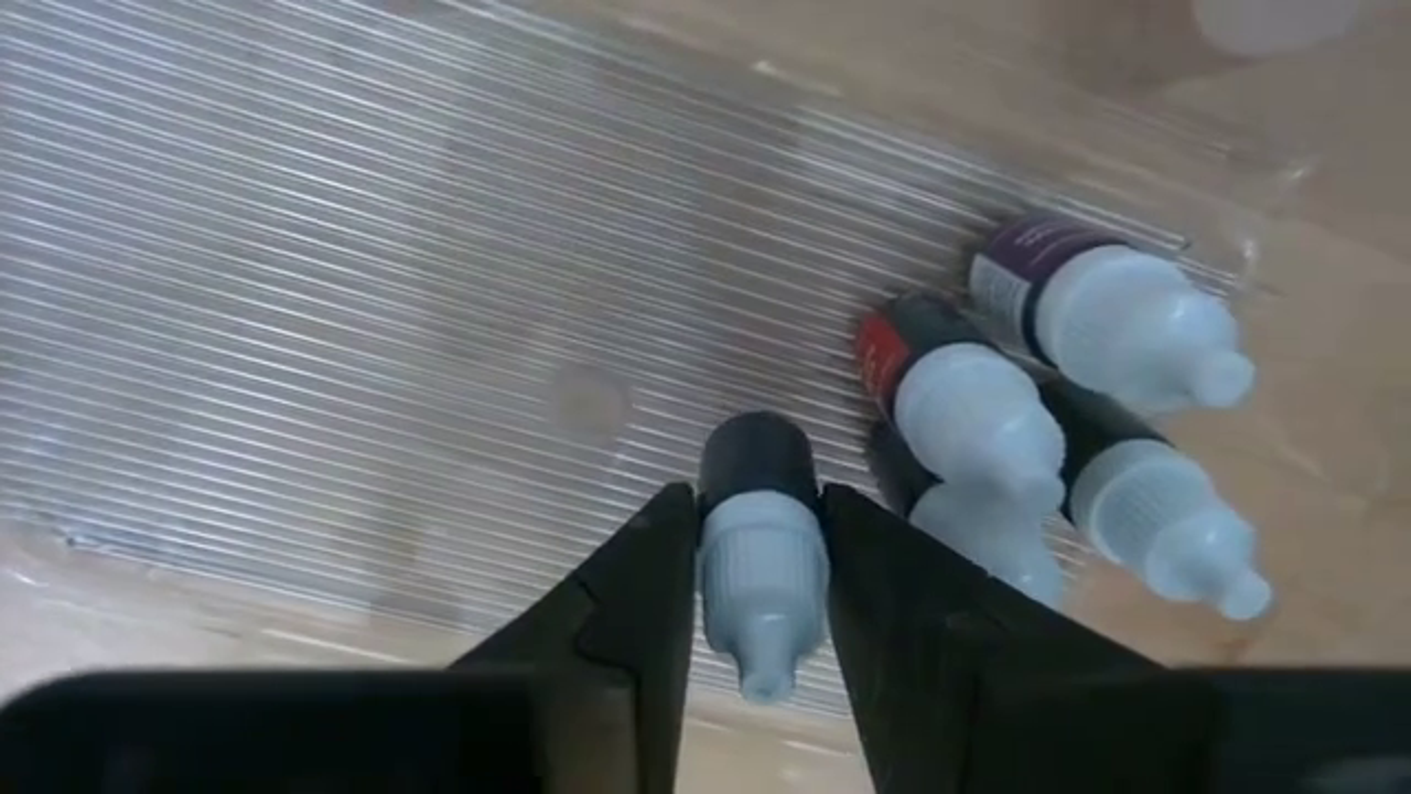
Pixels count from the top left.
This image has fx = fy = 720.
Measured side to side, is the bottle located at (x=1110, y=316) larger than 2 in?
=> No.
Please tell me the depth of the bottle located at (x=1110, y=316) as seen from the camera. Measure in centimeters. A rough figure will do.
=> 8
